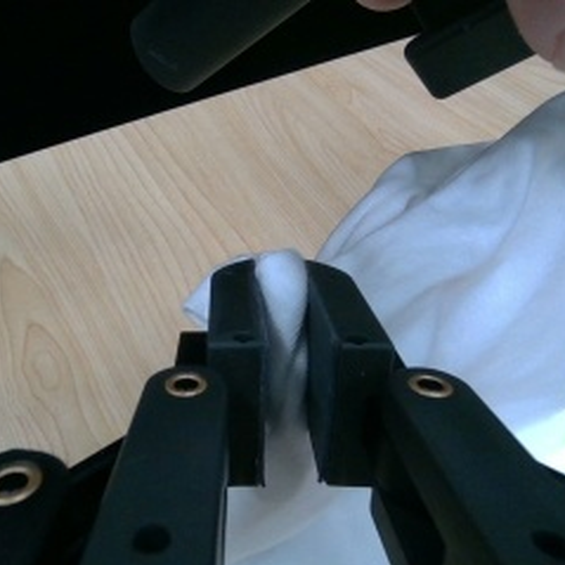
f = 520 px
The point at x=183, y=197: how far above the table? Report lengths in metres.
0.000
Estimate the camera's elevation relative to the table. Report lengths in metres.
0.228
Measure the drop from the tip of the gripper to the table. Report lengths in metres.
0.137
